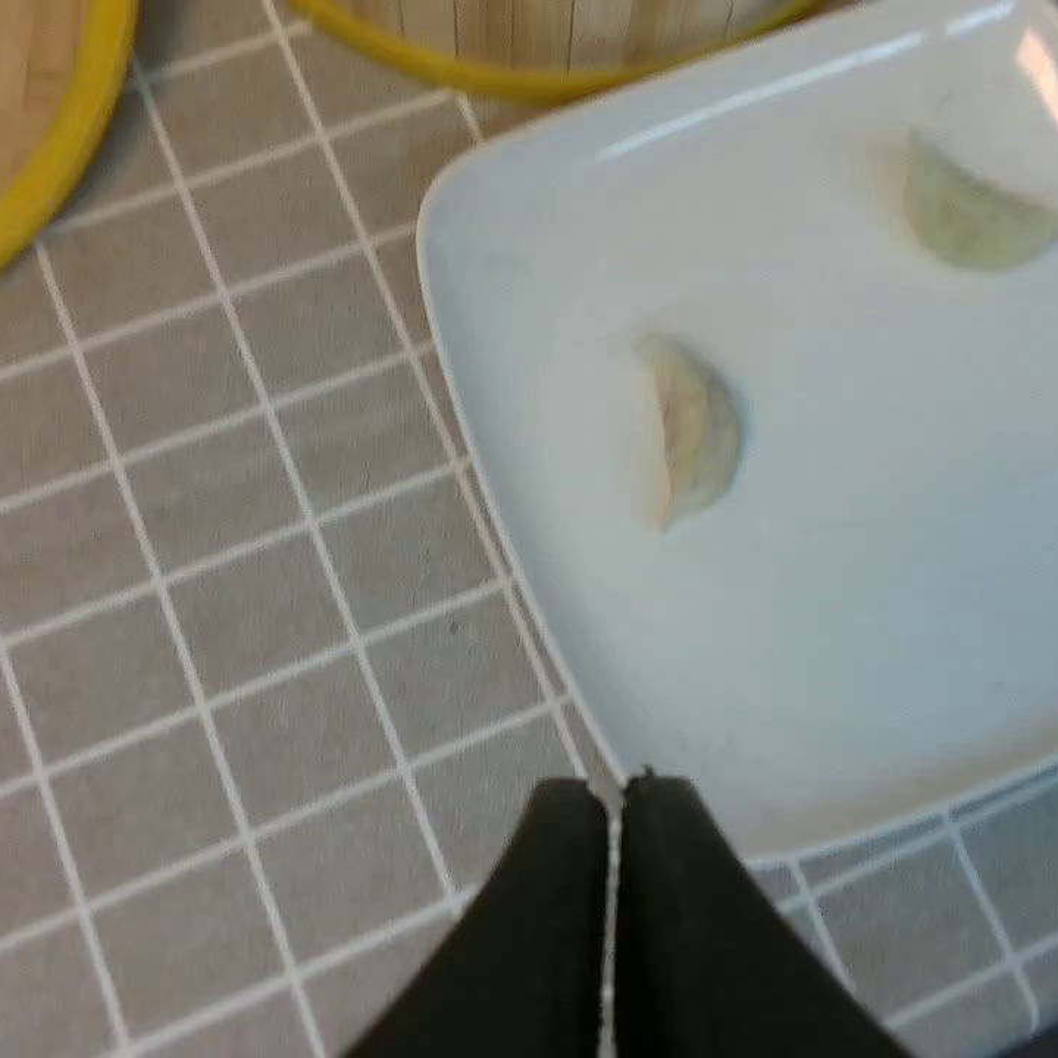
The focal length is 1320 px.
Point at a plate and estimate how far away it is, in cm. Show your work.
Position in the image: (1011, 541)
Opposite edges: (708, 61), (1023, 771)
Size in the image = sqrt((1023 - 708)**2 + (771 - 61)**2) = 777 px
True size ~ 24.3 cm
Distance from the camera = focal length * true size / size in the image = 1320 * 24.3 / 777 = 41.3 cm
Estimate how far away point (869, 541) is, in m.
0.410
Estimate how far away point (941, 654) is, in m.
0.403
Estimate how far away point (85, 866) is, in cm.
37.5
